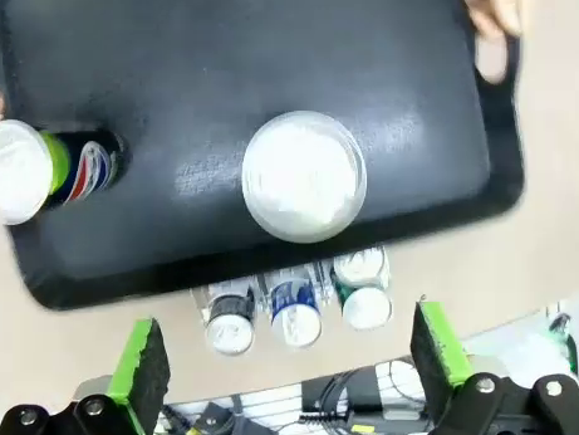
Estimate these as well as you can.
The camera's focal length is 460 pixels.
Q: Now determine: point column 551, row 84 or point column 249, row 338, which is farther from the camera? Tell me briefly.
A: Farther: point column 551, row 84
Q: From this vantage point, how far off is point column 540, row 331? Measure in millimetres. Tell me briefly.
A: 785 millimeters from the camera.
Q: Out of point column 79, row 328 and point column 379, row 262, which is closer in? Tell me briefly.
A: It looks like point column 379, row 262 is nearer.
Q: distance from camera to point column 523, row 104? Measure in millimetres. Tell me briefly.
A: Estimated at 555 millimeters.
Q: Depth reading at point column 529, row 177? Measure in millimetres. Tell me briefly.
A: It's roughly 578 millimeters from the lens.
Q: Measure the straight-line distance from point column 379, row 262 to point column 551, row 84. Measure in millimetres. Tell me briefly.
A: They're about 377 millimeters apart.
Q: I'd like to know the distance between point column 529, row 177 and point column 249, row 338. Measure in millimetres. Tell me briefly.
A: About 433 millimeters.
